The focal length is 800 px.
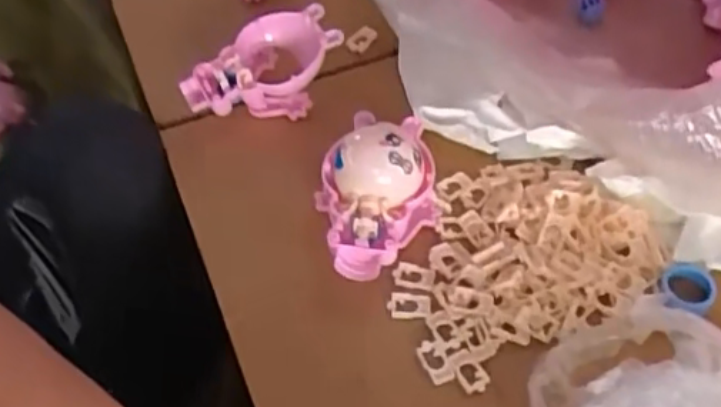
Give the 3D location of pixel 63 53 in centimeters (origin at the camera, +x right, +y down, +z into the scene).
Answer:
(-32.0, -16.2, 84.1)

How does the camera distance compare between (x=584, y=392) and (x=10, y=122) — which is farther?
(x=10, y=122)

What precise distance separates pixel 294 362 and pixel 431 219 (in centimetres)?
11.2

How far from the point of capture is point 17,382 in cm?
33.7

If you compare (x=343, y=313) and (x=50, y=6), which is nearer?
(x=343, y=313)

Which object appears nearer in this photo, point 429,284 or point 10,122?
point 429,284

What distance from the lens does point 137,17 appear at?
0.95m

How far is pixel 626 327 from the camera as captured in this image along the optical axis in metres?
0.38

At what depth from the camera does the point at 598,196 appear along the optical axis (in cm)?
45.4

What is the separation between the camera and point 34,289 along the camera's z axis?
0.45 meters

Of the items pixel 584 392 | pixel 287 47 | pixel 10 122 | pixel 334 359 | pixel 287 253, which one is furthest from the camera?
pixel 10 122

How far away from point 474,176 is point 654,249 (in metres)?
0.11

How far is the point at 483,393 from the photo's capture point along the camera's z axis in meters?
0.40

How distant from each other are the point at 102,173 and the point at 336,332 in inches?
6.70

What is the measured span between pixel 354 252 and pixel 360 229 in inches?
0.53

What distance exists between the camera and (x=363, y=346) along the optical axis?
42.2cm

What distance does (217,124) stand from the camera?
1.709ft

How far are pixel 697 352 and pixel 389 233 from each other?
0.497 feet

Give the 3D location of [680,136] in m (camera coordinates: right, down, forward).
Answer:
(0.151, -0.032, 0.392)

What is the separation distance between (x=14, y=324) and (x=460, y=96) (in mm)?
278

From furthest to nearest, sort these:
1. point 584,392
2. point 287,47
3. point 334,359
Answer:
point 287,47 > point 334,359 > point 584,392

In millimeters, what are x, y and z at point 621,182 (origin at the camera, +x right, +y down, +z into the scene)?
(140, -12, 445)

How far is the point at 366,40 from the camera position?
554 mm
